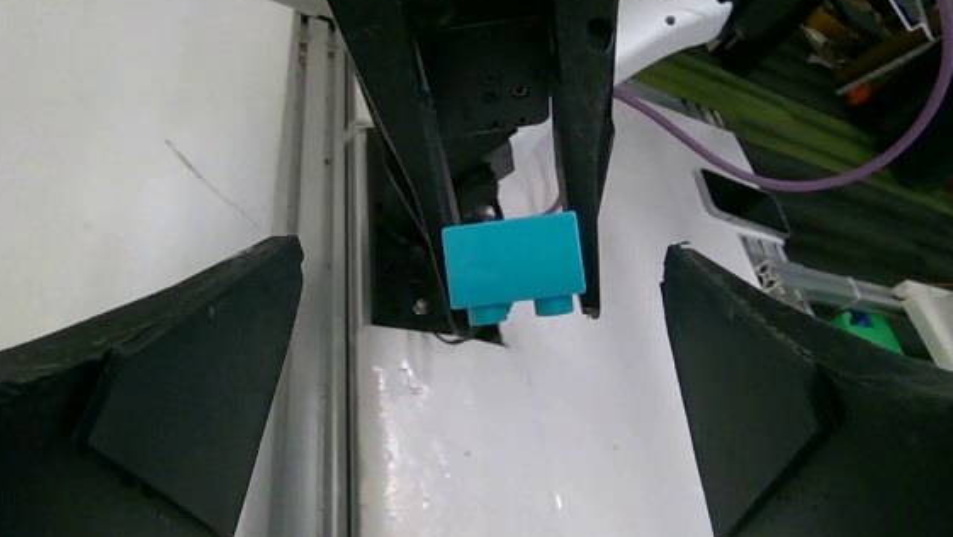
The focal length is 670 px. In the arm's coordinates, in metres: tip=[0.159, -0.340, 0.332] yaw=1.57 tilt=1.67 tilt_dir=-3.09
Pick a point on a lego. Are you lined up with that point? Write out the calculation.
Lego: at (510, 265)
Where the gripper would land if lowered vertically: (463, 277)
Gap right in the image: about 0.009 m
Gap up in the image: about 0.003 m
Image right, in the arm's axes = (cos(yaw), sin(yaw)) = (cos(1.57), sin(1.57)) = (0.001, 1.000)
Image up, in the arm's axes = (-sin(yaw), cos(yaw)) = (-1.000, 0.001)
Move = gap right * image right + gap up * image up = 0.009 * (0.001, 1.000) + 0.003 * (-1.000, 0.001) = (-0.003, 0.009) m
Target = tip + move = (0.159, -0.340) + (-0.003, 0.009) = (0.156, -0.331) m
Distance to move = sqrt((-0.003)^2 + 0.009^2) = 0.009 m
Lined up (within 0.02 m)? 0.009 < 0.02, so yes
